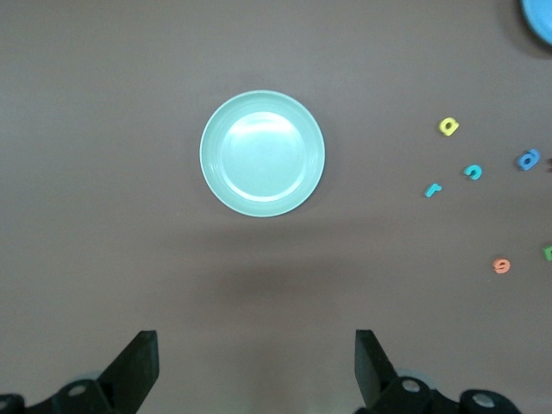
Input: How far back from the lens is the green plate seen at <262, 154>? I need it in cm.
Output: 54.7 cm.
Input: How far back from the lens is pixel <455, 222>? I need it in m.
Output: 0.571 m.
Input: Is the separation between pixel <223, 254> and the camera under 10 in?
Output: No.
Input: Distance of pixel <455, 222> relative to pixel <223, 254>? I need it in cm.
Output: 40.4 cm.
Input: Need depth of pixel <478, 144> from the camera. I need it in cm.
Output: 54.9 cm.
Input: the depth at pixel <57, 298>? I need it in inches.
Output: 23.5 in.
